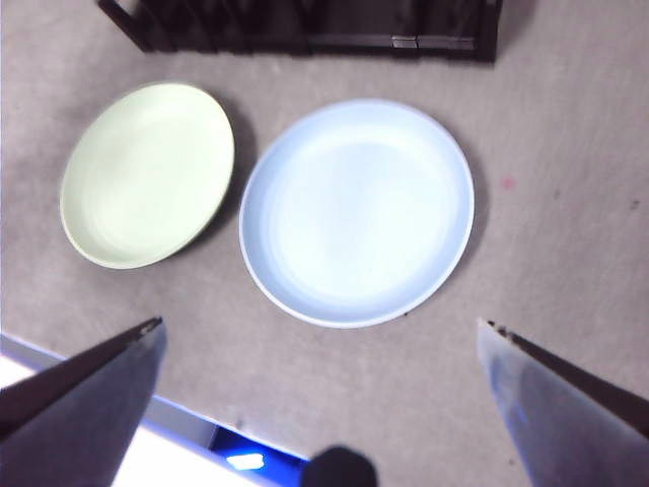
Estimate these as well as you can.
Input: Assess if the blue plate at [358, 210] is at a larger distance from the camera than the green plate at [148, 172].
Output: No
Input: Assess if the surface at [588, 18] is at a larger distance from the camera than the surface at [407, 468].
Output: Yes
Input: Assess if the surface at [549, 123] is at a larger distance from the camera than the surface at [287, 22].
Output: No
